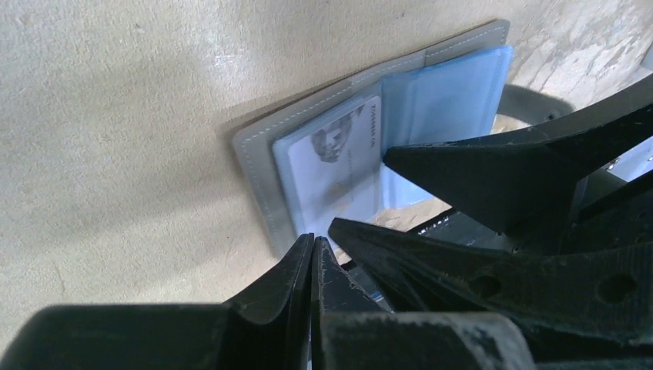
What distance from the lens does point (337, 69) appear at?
0.477 feet

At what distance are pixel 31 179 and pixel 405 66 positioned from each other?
158mm

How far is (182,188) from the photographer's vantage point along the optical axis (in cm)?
14.1

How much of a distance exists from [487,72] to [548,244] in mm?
98

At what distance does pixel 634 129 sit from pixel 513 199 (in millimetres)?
55

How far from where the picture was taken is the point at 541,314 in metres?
0.084

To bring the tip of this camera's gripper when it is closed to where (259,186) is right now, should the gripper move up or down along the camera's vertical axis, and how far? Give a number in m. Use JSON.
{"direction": "up", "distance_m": 0.025}

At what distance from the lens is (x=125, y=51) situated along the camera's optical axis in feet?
0.334

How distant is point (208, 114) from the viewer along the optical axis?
0.128 metres

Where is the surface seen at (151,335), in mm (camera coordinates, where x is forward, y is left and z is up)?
(31, 17, -14)

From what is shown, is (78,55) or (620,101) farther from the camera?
(620,101)

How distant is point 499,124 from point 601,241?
0.495 feet

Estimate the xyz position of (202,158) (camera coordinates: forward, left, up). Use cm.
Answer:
(13.8, 5.4, 1.2)

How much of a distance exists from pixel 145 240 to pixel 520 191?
175 millimetres

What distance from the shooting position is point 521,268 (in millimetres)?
97

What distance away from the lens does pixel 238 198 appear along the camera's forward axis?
0.160m

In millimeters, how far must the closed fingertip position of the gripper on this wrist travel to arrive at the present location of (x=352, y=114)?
62

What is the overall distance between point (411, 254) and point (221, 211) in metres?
0.092

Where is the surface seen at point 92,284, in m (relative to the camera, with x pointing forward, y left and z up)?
(0.147, 0.108, -0.044)

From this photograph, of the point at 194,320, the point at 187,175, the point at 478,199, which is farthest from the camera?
the point at 478,199

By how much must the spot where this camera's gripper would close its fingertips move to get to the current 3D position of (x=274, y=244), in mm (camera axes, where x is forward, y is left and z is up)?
(39, 24, -8)

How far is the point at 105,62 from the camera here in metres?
0.101

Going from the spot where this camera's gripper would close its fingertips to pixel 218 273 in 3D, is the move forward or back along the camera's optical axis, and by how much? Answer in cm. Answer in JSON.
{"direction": "forward", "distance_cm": 3.8}

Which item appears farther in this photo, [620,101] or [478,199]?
[478,199]

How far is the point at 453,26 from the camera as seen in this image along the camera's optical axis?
16.5 centimetres

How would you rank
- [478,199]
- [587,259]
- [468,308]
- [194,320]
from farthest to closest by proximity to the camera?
[478,199], [468,308], [587,259], [194,320]

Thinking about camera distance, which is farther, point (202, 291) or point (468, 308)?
point (202, 291)
